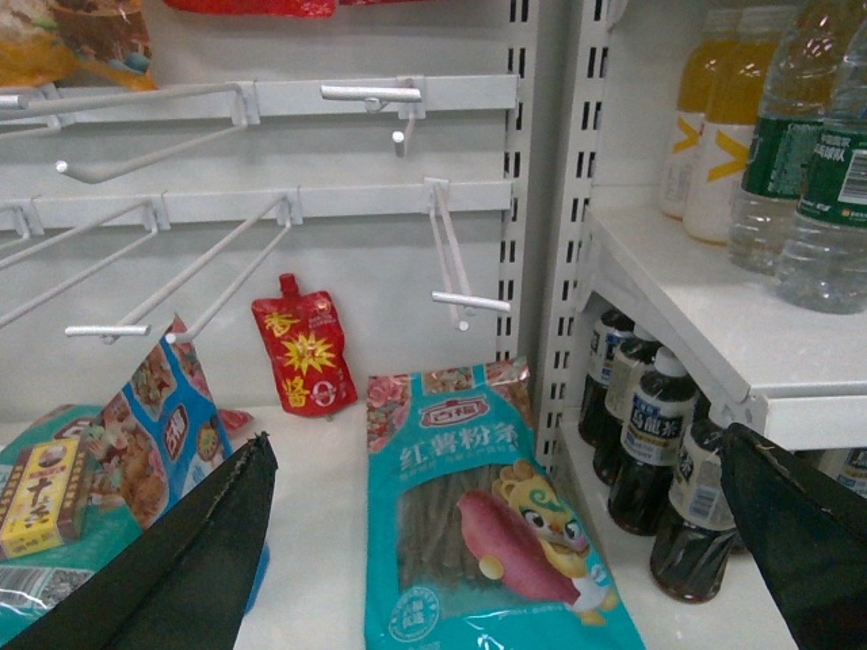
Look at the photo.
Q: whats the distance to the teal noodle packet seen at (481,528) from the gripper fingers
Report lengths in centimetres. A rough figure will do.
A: 38 centimeters
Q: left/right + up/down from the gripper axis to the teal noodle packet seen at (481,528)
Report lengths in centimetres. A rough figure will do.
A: 2 centimeters right, 30 centimeters down
